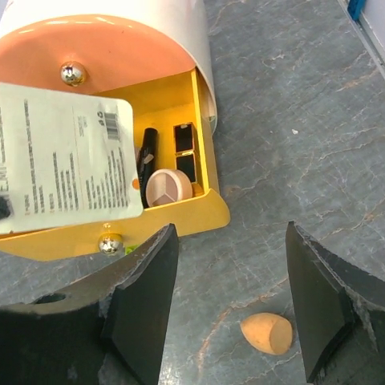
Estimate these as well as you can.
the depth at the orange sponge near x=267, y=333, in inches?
Approximately 13.5 in.

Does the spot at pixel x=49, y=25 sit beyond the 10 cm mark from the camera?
Yes.

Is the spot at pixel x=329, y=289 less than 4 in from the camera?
Yes.

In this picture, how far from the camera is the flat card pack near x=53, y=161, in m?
Approximately 0.254 m.

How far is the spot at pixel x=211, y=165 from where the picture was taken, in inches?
Approximately 12.7 in.

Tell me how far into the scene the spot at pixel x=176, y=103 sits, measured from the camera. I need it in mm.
Approximately 425 mm.

